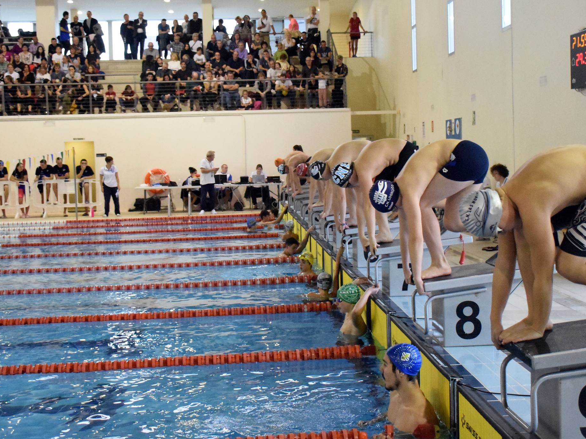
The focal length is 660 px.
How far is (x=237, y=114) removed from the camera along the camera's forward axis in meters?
17.1

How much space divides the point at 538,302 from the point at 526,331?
0.13 metres

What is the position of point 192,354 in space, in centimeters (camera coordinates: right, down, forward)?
(-77, 104, 507)

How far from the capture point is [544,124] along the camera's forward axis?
27.4 ft

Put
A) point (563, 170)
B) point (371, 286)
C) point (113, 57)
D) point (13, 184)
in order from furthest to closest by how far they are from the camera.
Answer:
point (113, 57) > point (13, 184) > point (371, 286) > point (563, 170)

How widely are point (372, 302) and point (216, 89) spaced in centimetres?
1291

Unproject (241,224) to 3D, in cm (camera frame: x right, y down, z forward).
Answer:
(-104, 11, 1344)

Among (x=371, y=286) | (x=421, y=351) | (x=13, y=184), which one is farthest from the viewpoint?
(x=13, y=184)

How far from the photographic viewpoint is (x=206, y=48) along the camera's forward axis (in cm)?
1912

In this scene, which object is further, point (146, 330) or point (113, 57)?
point (113, 57)

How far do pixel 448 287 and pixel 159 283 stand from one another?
4.73 m

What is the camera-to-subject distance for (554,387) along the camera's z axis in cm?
244

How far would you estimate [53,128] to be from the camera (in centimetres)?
1669

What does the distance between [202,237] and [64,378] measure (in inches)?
280

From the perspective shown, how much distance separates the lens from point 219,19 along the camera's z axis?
20.1m

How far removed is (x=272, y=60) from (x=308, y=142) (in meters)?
2.69

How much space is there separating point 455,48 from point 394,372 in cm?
977

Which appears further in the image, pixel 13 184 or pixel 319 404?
pixel 13 184

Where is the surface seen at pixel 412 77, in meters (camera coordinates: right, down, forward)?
(2.78, -3.31, 15.48)

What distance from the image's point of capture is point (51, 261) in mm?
9816

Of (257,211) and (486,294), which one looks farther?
(257,211)

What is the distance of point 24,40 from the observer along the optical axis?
2014cm

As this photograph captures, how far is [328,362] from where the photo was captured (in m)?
4.75
